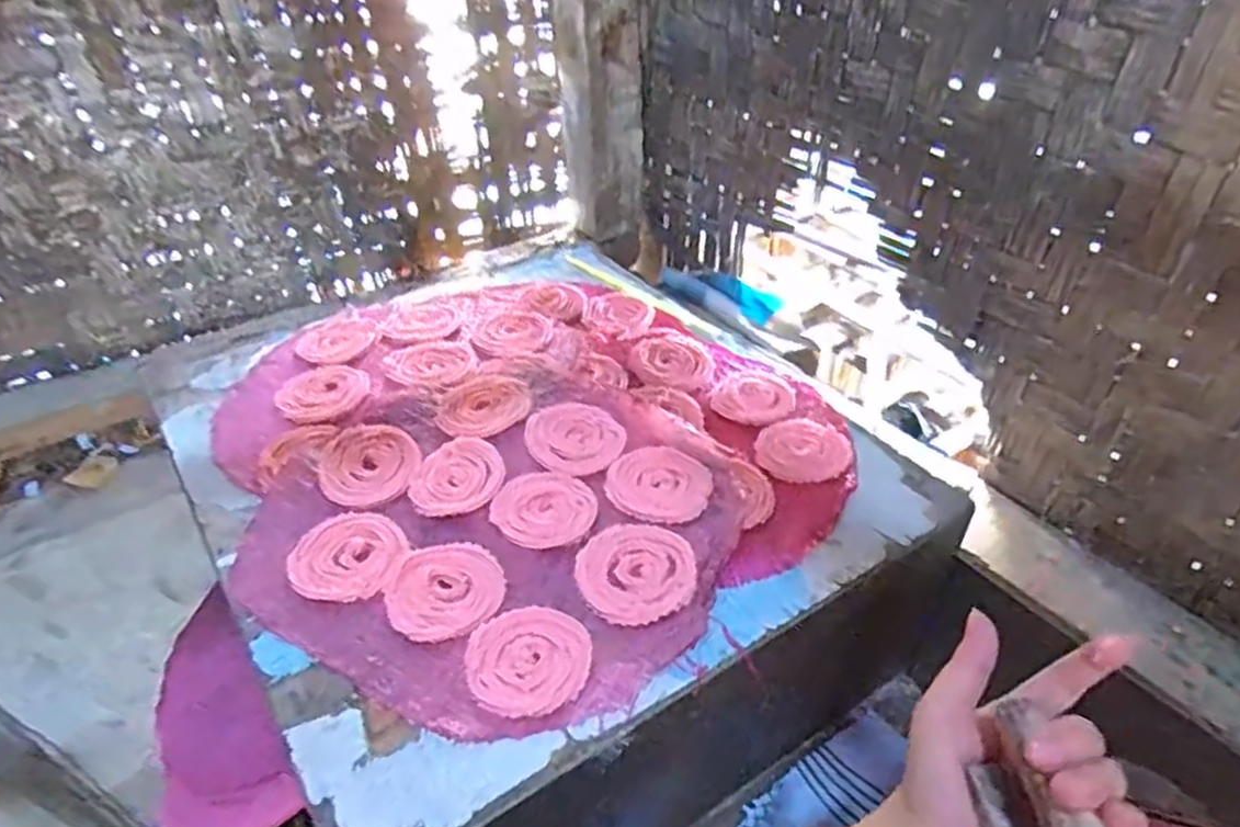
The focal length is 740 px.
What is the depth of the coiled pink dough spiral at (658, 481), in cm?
59.8
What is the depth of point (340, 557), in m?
0.549
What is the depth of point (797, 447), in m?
0.637
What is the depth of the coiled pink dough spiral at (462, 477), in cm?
60.6
